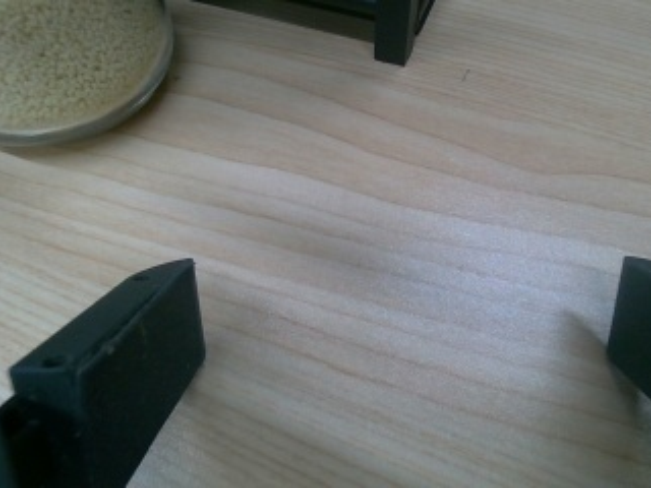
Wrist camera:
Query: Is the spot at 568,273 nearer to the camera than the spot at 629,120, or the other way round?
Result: the spot at 568,273
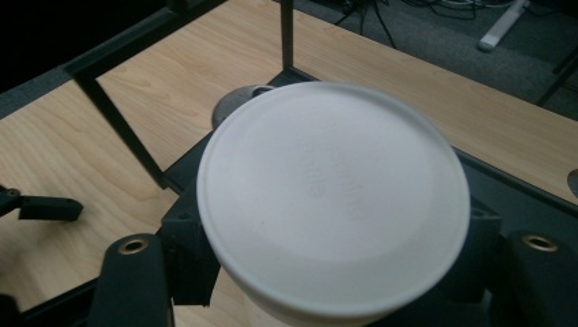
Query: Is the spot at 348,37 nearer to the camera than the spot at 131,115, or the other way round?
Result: the spot at 131,115
